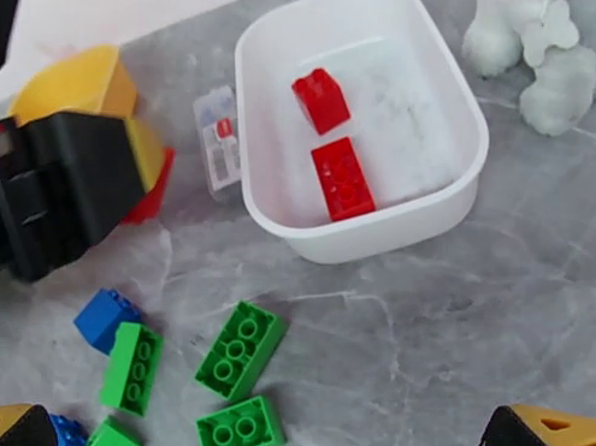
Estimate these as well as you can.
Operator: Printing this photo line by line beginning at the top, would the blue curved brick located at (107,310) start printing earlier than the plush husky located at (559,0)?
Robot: no
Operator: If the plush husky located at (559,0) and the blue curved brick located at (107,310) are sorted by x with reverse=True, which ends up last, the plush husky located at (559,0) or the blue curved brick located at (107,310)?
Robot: the blue curved brick
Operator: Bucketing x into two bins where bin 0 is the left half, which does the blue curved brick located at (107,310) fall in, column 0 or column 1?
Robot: column 0
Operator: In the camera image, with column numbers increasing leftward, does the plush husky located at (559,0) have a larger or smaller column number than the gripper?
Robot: smaller
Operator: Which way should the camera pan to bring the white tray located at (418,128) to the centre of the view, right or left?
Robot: right
